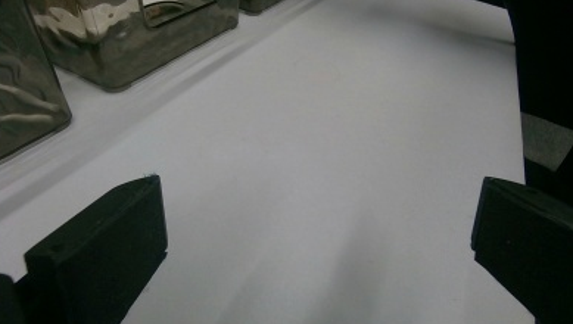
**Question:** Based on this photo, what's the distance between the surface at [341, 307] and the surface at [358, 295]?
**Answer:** Estimated: 0.4 inches.

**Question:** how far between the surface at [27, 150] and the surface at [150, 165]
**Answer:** My estimate is 2.5 inches.

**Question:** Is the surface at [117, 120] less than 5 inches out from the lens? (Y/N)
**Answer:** N.

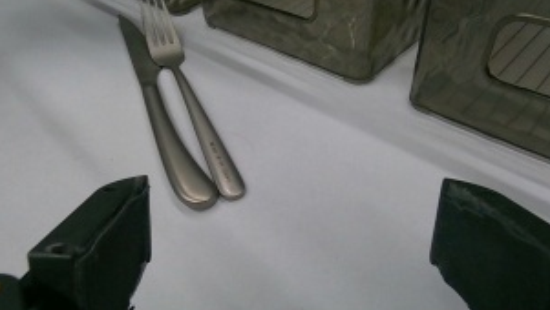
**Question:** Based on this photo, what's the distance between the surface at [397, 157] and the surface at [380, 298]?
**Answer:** Estimated: 2.9 inches.

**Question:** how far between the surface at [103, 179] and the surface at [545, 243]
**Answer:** My estimate is 7.5 inches.

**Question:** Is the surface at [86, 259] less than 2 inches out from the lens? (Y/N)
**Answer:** N.

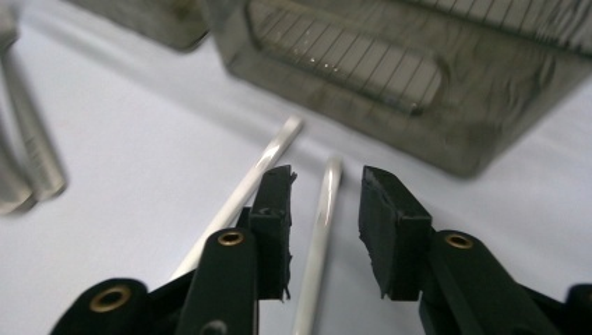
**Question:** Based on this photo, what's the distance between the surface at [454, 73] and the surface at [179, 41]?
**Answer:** Estimated: 6.1 inches.

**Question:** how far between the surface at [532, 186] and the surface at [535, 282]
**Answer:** My estimate is 1.7 inches.

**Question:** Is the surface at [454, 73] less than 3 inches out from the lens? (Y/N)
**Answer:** N.

